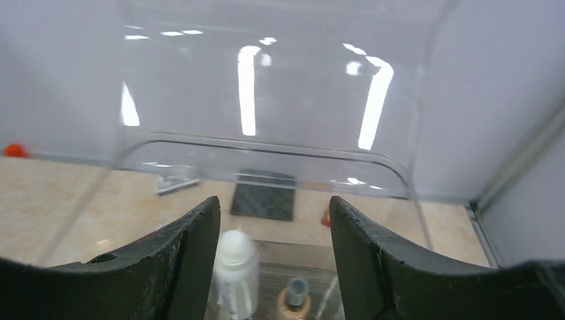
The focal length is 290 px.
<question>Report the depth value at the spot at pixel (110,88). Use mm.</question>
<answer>approximately 552 mm</answer>
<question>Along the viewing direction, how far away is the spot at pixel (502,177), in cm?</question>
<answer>approximately 59.6 cm</answer>
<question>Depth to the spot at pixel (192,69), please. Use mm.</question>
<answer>approximately 510 mm</answer>
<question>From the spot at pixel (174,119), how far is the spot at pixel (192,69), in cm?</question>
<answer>approximately 12.6 cm</answer>
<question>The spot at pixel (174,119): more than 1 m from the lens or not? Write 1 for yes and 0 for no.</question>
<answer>0</answer>
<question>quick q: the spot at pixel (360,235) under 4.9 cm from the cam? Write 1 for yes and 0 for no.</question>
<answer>0</answer>
